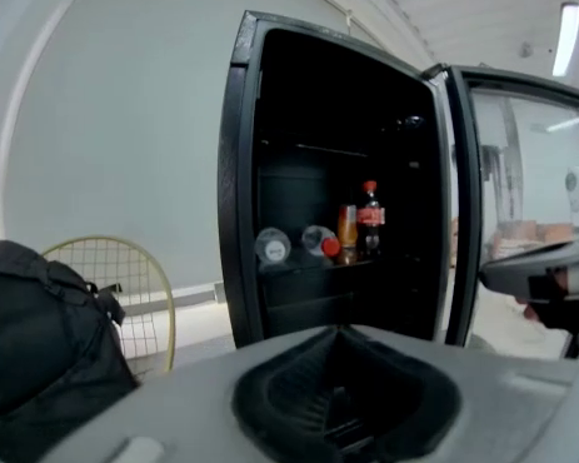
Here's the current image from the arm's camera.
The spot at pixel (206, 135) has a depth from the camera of 758 mm.
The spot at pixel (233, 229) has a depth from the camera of 203 mm.
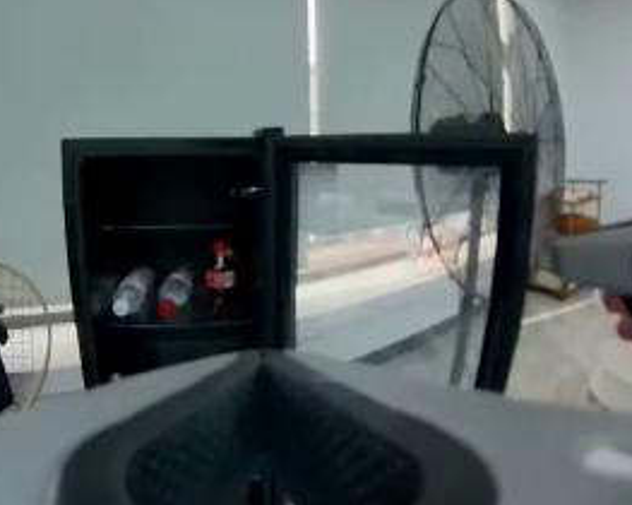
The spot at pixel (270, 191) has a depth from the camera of 603 mm.
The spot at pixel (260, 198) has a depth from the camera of 622 mm.
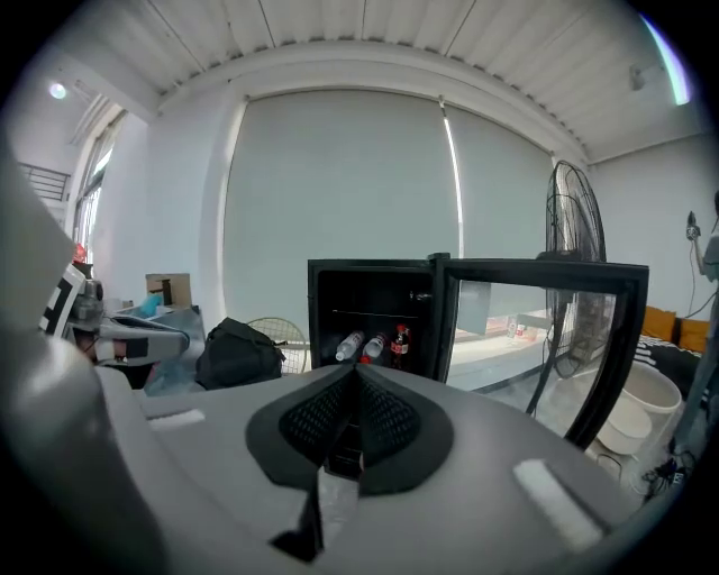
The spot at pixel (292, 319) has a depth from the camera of 1194 mm.
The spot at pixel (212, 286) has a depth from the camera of 1070 mm.
